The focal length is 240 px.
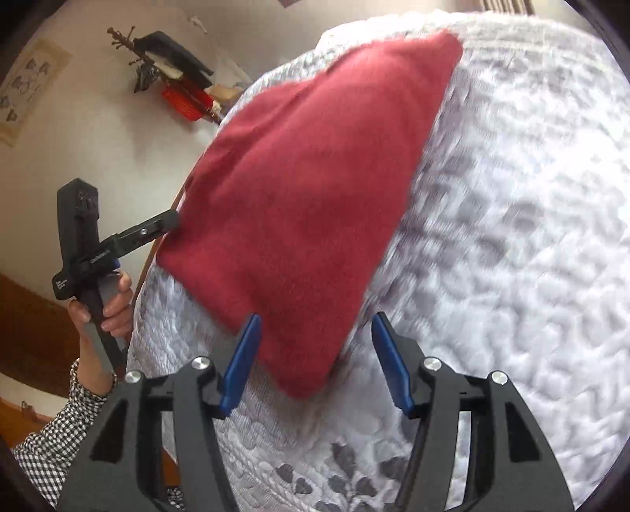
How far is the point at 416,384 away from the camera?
0.07m

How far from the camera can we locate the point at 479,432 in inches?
2.14

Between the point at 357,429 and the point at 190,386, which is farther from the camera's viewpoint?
the point at 357,429

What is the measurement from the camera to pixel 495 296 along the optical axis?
11.6 centimetres

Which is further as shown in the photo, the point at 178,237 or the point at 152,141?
the point at 152,141

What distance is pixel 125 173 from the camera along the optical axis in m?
1.45

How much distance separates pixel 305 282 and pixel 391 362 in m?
0.07

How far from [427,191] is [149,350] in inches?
16.03

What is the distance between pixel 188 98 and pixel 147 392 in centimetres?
220.1

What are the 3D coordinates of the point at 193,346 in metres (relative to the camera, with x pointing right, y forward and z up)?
(-0.139, 0.236, -0.099)

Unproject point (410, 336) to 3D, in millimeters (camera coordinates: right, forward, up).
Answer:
(60, 142, -50)

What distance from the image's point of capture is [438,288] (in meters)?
0.14

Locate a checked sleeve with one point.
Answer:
(55, 441)

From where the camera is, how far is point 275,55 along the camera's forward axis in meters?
1.65

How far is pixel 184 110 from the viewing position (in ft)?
5.06

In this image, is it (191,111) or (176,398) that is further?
(191,111)

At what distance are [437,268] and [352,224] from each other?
0.06 metres

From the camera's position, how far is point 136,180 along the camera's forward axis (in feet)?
5.13

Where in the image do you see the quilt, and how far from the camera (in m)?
[512, 236], 0.119 m
